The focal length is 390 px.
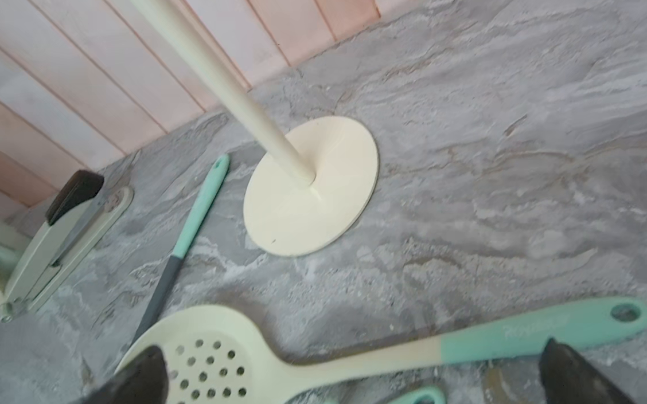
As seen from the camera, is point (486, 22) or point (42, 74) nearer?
point (486, 22)

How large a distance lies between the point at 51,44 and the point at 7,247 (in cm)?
22.2

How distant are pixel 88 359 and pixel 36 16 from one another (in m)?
0.353

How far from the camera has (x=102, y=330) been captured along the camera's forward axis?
41.3 cm

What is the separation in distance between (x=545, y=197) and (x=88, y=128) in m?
0.578

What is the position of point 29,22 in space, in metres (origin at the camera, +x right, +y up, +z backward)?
(-0.335, 0.196, -0.454)

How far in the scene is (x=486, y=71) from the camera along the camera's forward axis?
324 millimetres

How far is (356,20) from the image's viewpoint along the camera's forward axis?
18.22 inches

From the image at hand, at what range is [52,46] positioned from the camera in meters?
0.475

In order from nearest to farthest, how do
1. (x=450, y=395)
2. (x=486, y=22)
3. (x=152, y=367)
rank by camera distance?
(x=152, y=367) → (x=450, y=395) → (x=486, y=22)

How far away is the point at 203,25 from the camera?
0.467 metres

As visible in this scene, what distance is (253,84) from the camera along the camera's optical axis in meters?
0.529

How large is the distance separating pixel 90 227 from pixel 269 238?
0.266 meters

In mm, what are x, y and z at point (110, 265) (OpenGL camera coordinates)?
(-232, -61, -461)

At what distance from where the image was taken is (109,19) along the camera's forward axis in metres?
0.456

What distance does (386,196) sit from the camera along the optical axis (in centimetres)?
31.6

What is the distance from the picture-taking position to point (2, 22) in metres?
0.452

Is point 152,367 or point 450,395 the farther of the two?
point 450,395

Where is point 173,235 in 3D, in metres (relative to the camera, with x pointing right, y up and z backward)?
(-0.157, -0.029, -0.434)

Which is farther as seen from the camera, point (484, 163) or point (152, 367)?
point (484, 163)

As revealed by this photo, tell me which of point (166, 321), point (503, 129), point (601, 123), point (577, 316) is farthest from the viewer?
point (166, 321)

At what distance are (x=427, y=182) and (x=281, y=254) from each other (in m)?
0.134

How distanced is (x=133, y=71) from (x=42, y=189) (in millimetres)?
268
